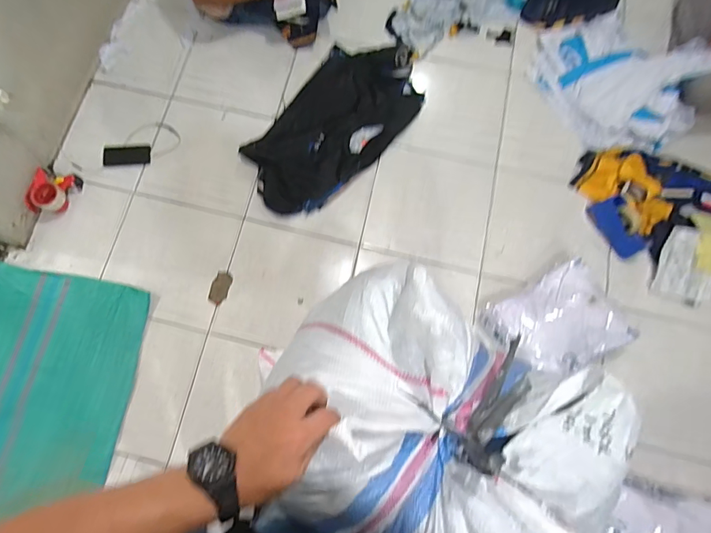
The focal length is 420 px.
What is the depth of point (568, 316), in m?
1.214
